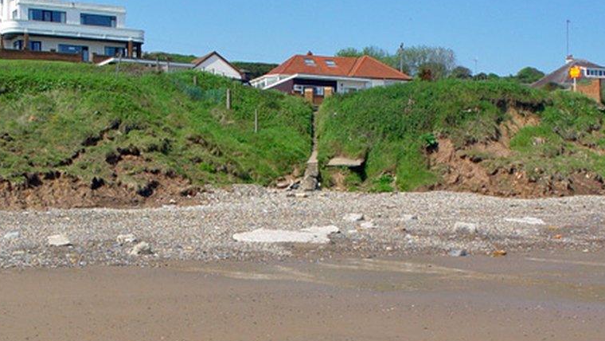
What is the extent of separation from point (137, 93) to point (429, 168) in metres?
11.8

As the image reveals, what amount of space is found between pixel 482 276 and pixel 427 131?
63.9 feet

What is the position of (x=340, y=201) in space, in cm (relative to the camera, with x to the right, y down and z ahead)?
(115, 93, 2719)

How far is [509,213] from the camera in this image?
81.8 ft

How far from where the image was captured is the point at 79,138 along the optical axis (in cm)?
2933

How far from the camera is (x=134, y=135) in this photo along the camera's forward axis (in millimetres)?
30679

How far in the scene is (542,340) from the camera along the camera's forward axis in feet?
36.2

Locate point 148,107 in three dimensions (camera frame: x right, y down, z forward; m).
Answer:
(-5.94, -2.44, 34.29)

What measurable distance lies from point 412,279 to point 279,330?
420cm

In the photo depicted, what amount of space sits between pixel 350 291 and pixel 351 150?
66.3 ft

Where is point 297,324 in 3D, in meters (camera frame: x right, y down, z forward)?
(-0.07, 1.98, 11.50)

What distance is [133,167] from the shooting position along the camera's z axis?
92.1 ft

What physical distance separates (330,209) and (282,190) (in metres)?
5.87

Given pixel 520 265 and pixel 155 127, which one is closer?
pixel 520 265

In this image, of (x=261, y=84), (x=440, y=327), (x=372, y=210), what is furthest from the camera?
(x=261, y=84)

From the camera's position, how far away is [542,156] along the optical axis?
3340 cm

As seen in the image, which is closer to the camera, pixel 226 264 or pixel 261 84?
pixel 226 264

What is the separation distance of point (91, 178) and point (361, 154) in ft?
36.1

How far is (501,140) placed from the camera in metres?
35.0

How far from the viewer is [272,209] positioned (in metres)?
24.0

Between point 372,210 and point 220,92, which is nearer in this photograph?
point 372,210

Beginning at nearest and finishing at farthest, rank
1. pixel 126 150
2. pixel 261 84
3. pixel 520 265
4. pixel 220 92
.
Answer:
pixel 520 265 → pixel 126 150 → pixel 220 92 → pixel 261 84

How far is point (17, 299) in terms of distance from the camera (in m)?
12.3
